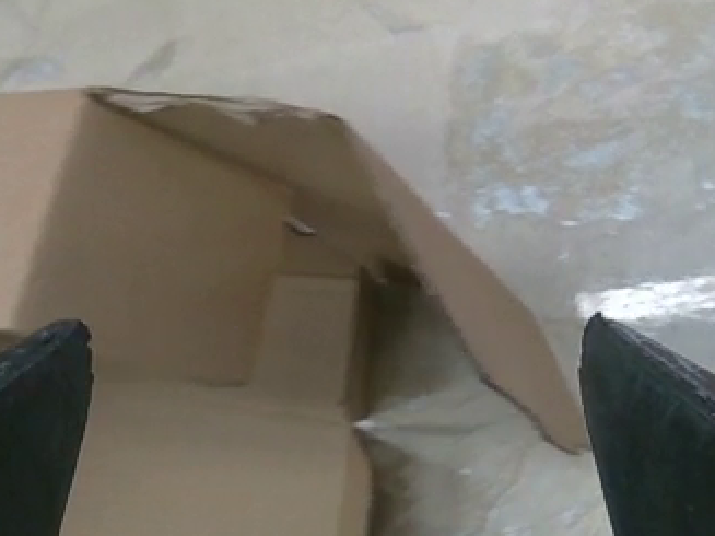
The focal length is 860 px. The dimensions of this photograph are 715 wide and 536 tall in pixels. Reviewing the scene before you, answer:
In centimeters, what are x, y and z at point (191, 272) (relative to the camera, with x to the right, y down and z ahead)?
(-4.4, 0.1, 22.6)

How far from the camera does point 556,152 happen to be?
33.5 cm

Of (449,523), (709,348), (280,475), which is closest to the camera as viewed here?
(709,348)

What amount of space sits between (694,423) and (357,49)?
0.302 m

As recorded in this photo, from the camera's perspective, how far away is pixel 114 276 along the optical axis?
0.202m

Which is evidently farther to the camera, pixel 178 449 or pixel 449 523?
pixel 178 449

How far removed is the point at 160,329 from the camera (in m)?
0.218

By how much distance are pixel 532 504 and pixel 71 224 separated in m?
0.202

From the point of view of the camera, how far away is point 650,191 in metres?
0.318

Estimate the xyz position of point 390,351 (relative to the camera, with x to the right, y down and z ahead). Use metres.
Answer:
(0.013, 0.033, 0.349)

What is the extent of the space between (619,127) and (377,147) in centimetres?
10.0

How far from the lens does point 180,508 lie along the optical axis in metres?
0.373

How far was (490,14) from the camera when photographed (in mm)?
356

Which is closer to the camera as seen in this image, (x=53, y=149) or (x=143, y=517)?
(x=53, y=149)

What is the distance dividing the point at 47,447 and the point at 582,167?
0.250 metres

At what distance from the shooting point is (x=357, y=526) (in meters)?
0.340

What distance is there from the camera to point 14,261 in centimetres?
18.4

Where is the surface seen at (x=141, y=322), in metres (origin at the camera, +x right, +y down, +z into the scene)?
(-0.053, 0.013, 0.211)

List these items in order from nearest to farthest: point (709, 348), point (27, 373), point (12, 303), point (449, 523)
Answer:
point (27, 373), point (12, 303), point (709, 348), point (449, 523)

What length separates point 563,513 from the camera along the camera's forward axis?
0.311 meters

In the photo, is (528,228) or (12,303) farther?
(528,228)

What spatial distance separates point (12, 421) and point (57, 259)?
80 mm

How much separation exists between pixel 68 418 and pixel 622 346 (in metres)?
0.087
